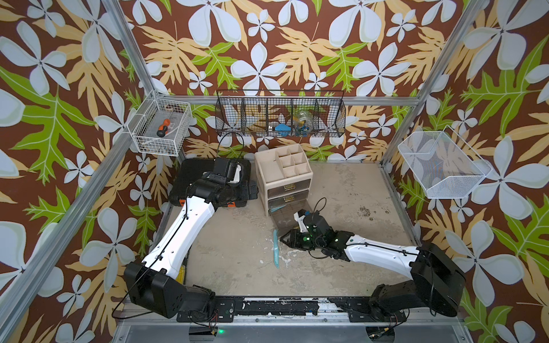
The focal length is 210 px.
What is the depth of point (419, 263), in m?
0.444
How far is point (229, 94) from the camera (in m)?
0.945
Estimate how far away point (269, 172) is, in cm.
86.8
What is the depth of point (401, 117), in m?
1.046
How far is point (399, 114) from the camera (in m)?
1.031
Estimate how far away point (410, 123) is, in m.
1.032
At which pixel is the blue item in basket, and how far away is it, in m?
(282, 129), 0.969 m
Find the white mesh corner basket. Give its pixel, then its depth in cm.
(445, 165), 82.4 cm
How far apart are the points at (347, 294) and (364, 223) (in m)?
0.343
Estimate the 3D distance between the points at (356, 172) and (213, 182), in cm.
90.1
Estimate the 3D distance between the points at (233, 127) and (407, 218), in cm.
100.8
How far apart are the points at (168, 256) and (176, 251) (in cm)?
1.6
